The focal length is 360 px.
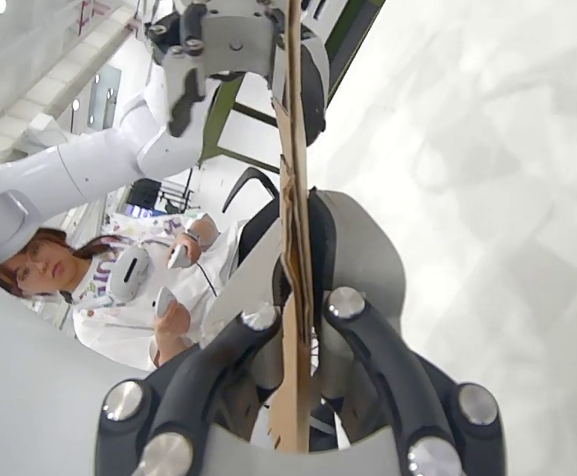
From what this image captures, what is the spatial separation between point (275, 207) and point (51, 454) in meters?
0.675

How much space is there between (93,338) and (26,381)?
62.9 cm

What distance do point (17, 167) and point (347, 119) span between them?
49.6 cm

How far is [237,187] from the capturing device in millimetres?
1115

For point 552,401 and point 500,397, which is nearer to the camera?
point 552,401

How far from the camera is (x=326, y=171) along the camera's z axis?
24.30 inches

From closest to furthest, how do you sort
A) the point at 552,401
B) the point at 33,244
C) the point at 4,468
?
the point at 552,401
the point at 4,468
the point at 33,244

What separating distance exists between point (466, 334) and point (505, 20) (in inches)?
11.29

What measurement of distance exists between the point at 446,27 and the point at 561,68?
0.177 metres

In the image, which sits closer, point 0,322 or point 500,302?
point 500,302

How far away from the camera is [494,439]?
0.201 feet

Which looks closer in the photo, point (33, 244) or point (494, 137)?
point (494, 137)

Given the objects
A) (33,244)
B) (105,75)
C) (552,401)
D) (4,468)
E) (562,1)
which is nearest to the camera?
(552,401)

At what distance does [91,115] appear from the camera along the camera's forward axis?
590.4 centimetres

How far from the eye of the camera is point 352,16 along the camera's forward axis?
39.25 inches

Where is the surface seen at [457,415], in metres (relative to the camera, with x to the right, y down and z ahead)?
(0.032, 0.034, 0.066)

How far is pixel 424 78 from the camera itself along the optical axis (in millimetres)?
389

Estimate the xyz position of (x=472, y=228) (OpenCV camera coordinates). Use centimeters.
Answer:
(15.8, -0.9, 29.0)

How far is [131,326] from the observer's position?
0.980 metres

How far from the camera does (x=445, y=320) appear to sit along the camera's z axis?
301mm

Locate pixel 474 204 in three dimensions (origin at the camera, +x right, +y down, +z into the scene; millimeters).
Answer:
(162, -30, 291)

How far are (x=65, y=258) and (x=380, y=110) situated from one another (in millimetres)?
904

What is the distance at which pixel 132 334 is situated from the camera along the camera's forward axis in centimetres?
97.7
